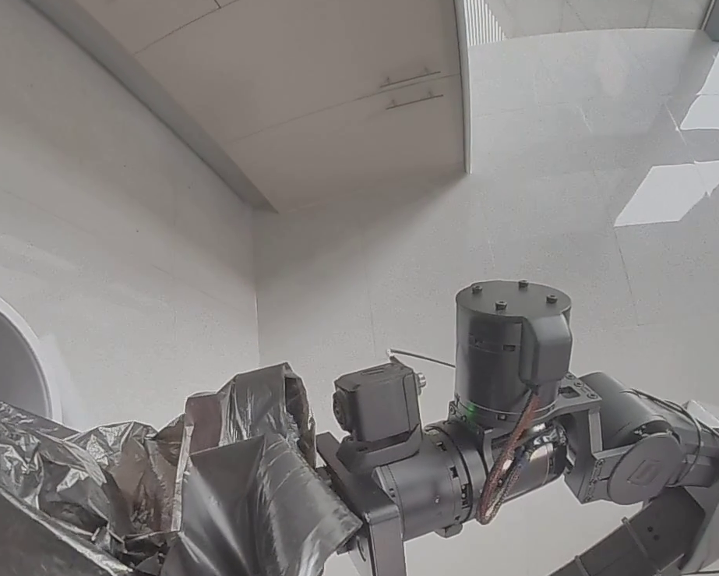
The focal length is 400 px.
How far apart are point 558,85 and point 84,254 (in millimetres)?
1611

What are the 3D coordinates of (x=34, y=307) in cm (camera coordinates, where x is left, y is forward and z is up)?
(51.3, 51.6, -0.9)

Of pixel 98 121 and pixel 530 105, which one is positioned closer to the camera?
pixel 98 121

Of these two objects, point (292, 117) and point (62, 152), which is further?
point (292, 117)

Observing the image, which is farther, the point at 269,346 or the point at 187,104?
the point at 269,346

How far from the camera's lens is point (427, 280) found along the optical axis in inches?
50.43

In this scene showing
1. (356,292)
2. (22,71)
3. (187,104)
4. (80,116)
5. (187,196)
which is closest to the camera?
(22,71)

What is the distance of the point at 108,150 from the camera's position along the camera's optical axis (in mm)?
784

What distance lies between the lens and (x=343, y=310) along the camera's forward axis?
51.65 inches

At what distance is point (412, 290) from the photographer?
128.3cm

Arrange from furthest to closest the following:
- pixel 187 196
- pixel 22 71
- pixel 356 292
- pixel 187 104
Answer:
pixel 356 292 → pixel 187 196 → pixel 187 104 → pixel 22 71

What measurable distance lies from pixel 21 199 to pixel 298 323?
92.4 centimetres

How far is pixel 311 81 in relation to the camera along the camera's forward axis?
0.956 metres

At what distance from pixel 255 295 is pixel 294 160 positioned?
48.1 centimetres

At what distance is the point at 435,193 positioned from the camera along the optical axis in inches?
54.08

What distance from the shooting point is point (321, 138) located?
1155 millimetres

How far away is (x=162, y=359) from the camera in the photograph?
2.690 feet

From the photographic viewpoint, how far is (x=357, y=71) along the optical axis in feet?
3.114

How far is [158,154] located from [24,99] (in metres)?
0.419

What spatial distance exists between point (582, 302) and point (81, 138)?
1.332m

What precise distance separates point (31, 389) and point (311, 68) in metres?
0.897

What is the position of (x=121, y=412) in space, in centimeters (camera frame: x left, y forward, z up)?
(45.1, 65.2, -22.7)

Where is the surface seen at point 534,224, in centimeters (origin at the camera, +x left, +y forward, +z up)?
(-54.5, 126.8, 20.8)
